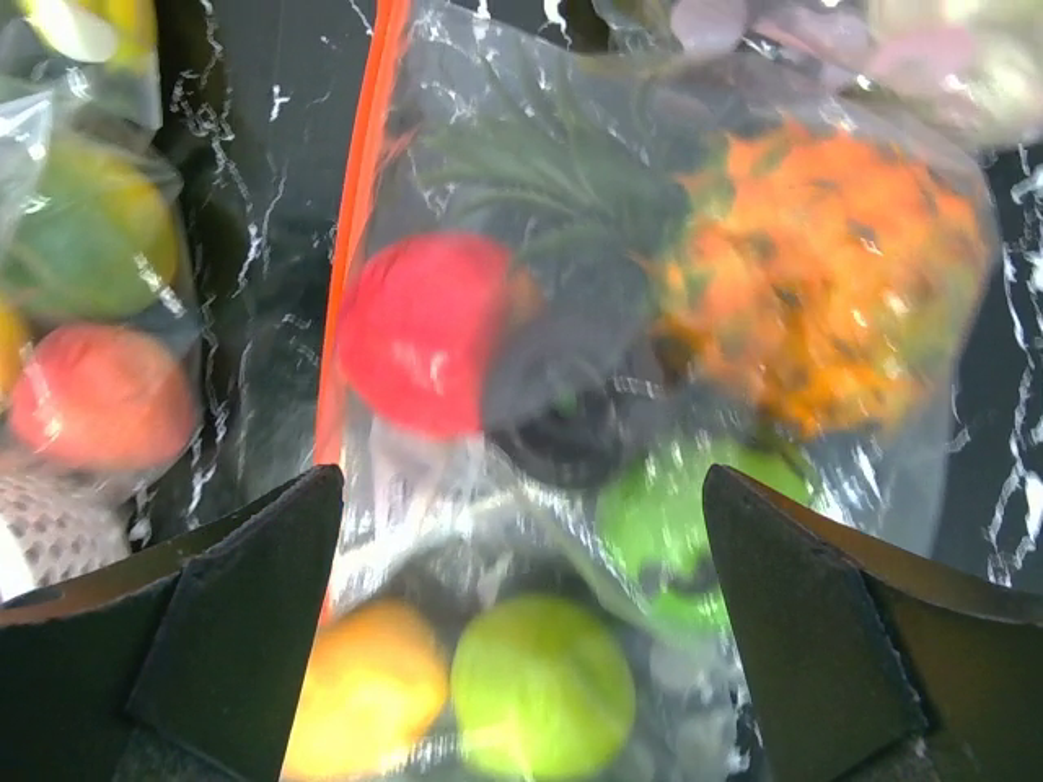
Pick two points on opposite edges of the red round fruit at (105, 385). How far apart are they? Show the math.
Physical size ≈ 6.0 cm
Edges: (98, 470), (110, 326)
Apparent size = √((110 - 98)² + (470 - 326)²) = 144 px
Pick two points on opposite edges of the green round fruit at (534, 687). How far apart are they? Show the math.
Physical size ≈ 7.1 cm
Edges: (452, 687), (633, 687)
Apparent size = 633 - 452 = 181 px
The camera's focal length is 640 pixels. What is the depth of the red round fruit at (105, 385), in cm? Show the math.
Distance from the camera = focal length × physical size / apparent size = 640 × 6.0 / 144 = 26.7 cm
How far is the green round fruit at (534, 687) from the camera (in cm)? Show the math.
Distance from the camera = focal length × physical size / apparent size = 640 × 7.1 / 181 = 25.1 cm
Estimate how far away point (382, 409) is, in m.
0.246
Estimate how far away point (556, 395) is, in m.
0.214
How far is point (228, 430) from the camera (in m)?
0.304
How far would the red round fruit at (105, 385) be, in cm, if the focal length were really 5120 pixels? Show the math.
Distance from the camera = focal length × physical size / apparent size = 5120 × 6.0 / 144 = 213.3 cm
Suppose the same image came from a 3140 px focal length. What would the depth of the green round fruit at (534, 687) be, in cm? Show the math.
Distance from the camera = focal length × physical size / apparent size = 3140 × 7.1 / 181 = 123.2 cm
